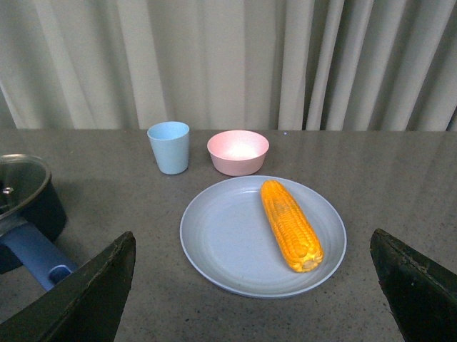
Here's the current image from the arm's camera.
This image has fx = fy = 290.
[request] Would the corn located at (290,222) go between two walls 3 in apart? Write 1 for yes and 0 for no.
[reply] 1
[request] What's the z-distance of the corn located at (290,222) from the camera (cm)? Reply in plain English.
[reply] The corn located at (290,222) appears at a camera distance of 37 cm.
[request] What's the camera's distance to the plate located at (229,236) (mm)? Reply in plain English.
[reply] The estimated depth of the plate located at (229,236) from the camera is 408 mm.
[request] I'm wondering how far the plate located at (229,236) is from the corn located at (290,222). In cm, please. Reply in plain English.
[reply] The corn located at (290,222) and the plate located at (229,236) are 9 cm apart.
